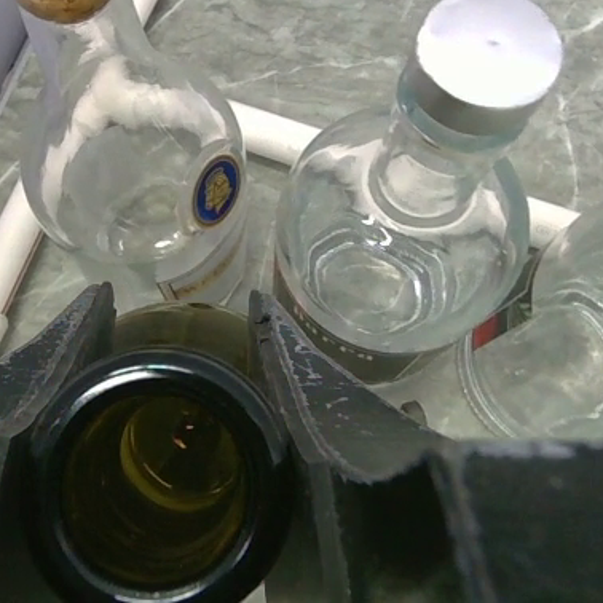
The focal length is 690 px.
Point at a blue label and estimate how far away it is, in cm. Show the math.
Position in the image: (219, 181)
Edges: (205, 225), (228, 156)
Size in the image = sqrt((228 - 205)**2 + (225 - 156)**2) = 73 px
True size ~ 2.7 cm
Distance from the camera = focal length * true size / size in the image = 690 * 2.7 / 73 = 25.5 cm
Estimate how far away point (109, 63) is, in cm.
20.1
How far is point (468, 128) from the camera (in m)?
0.159
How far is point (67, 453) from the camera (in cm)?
8.7
